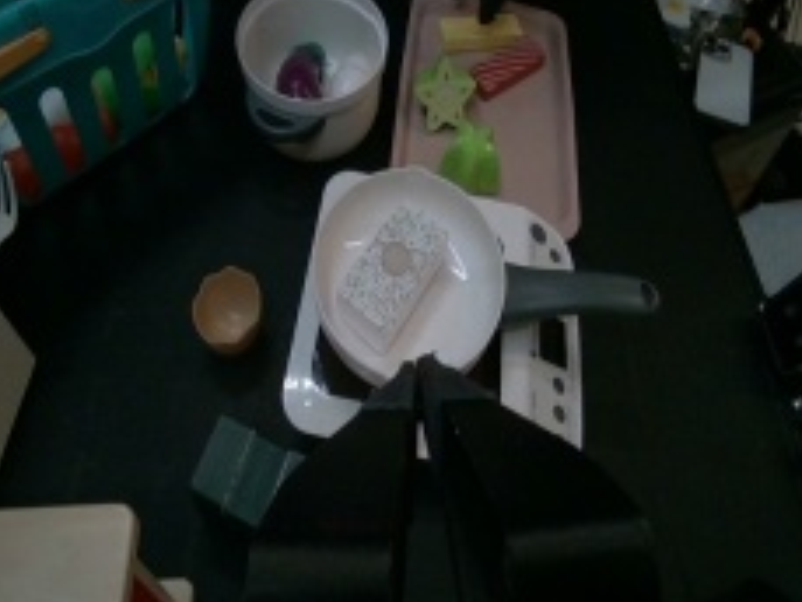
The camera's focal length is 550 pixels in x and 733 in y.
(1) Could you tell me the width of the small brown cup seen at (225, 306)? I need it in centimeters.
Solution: 4.5 centimeters
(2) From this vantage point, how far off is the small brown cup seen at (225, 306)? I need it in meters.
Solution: 0.363 meters
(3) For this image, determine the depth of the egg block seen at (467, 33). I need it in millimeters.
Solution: 508 millimeters
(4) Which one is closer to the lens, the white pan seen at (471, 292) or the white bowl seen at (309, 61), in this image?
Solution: the white pan
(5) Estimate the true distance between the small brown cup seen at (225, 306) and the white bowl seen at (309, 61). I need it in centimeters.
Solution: 18.8 centimeters
